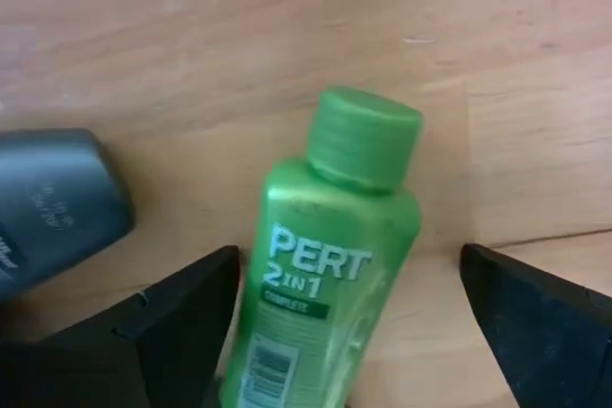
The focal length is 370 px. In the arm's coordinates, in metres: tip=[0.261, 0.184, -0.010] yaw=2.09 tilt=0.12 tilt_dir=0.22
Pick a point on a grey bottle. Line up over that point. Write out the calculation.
Grey bottle: at (32, 210)
Spot straight below the gripper: (360, 265)
Gap right in the image ≈ -0.076 m
Gap up in the image ≈ 0.028 m
Image right, in the arm's axes = (cos(yaw), sin(yaw)) = (cos(2.09), sin(2.09)) = (-0.496, 0.868)
Image up, in the arm's axes = (-sin(yaw), cos(yaw)) = (-0.868, -0.496)
Move = gap right × image right + gap up × image up = -0.076 × (-0.496, 0.868) + 0.028 × (-0.868, -0.496) = (0.013, -0.080) m
Target = tip + move = (0.261, 0.184) + (0.013, -0.080) = (0.274, 0.104) m
Length of the move = √(0.013² + (-0.080)²) = 0.081 m
Lined up before moving (within 0.02 m)? 0.081 ≥ 0.02, so no
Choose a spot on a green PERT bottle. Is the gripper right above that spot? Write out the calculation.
Green PERT bottle: at (326, 272)
Spot straight below the gripper: (360, 265)
Gap right in the image ≈ -0.009 m
Gap up in the image ≈ 0.016 m
Image right, in the arm's axes = (cos(yaw), sin(yaw)) = (cos(2.09), sin(2.09)) = (-0.496, 0.868)
Image up, in the arm's axes = (-sin(yaw), cos(yaw)) = (-0.868, -0.496)
Move = gap right × image right + gap up × image up = -0.009 × (-0.496, 0.868) + 0.016 × (-0.868, -0.496) = (-0.009, -0.016) m
Target = tip + move = (0.261, 0.184) + (-0.009, -0.016) = (0.252, 0.168) m
Length of the move = √((-0.009)² + (-0.016)²) = 0.018 m
Lined up (within 0.02 m)? 0.018 < 0.02, so yes
